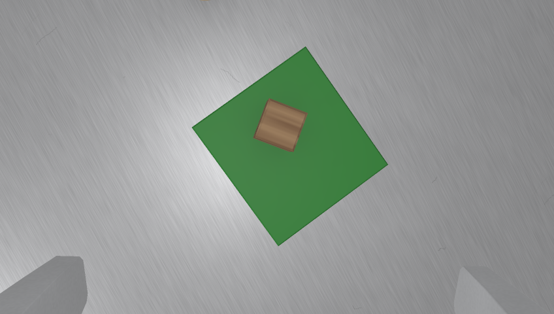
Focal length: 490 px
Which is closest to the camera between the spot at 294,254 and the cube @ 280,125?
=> The cube @ 280,125
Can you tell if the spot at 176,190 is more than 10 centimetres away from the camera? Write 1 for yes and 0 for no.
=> 1
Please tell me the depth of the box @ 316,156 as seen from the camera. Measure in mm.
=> 279 millimetres
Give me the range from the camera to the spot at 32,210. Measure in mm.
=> 289 millimetres
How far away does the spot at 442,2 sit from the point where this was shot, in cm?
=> 31.1 centimetres
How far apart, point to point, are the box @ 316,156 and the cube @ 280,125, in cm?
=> 3.6 centimetres
